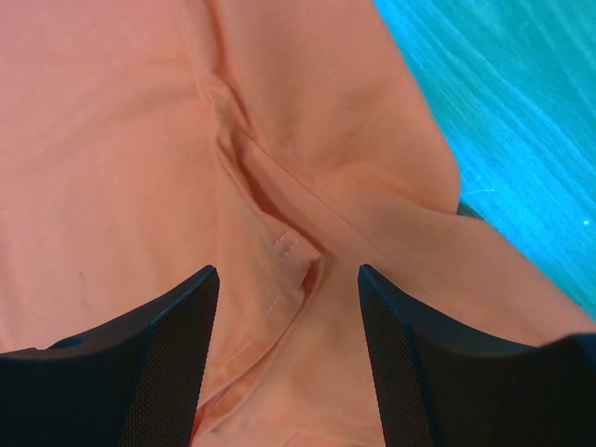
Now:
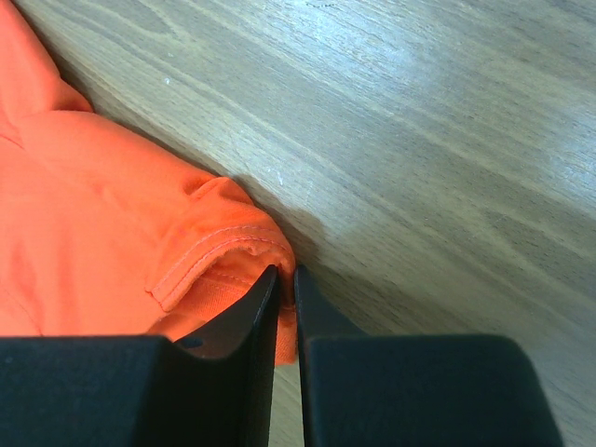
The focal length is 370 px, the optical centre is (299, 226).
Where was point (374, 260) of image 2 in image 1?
out of view
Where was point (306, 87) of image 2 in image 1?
out of view
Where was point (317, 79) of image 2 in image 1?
out of view
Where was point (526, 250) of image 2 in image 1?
out of view
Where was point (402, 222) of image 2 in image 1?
out of view
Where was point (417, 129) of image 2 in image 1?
out of view
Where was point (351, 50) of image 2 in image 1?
out of view
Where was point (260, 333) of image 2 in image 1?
on the gripper
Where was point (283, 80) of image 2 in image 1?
out of view
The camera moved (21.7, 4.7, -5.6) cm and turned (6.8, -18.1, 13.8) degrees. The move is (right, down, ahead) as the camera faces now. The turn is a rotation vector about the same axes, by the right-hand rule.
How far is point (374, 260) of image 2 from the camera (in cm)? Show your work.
Same point in image 1: out of view, so can't triangulate
Depth by eye: about 13.6 cm
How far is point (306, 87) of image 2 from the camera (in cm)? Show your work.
Same point in image 1: out of view, so can't triangulate
Depth by eye: about 13.1 cm
